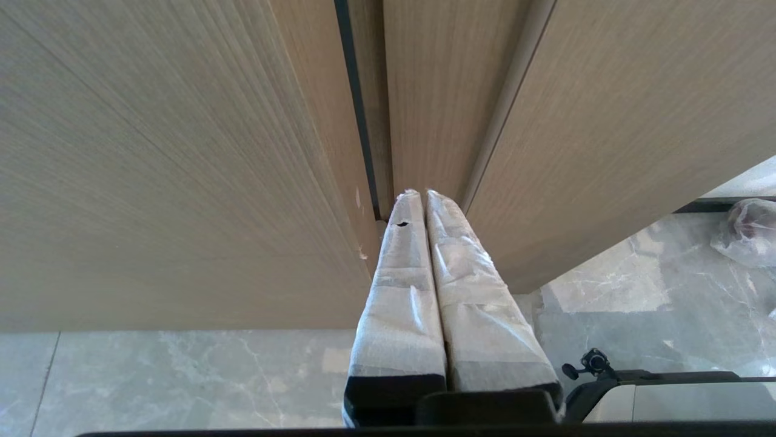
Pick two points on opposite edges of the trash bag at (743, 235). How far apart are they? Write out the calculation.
Actual span ≈ 11.4 cm
Opposite edges: (743, 200), (743, 264)
Apparent span = 264 - 200 = 64 px
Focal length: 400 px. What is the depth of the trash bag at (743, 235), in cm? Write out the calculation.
Distance from the camera = focal length · actual span / apparent span = 400 · 11.4 / 64 = 71.2 cm
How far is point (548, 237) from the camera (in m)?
0.39
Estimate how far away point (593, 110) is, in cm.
19.0
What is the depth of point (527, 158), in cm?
23.2
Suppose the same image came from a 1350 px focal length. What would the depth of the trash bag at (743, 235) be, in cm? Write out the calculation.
Distance from the camera = focal length · actual span / apparent span = 1350 · 11.4 / 64 = 240.5 cm
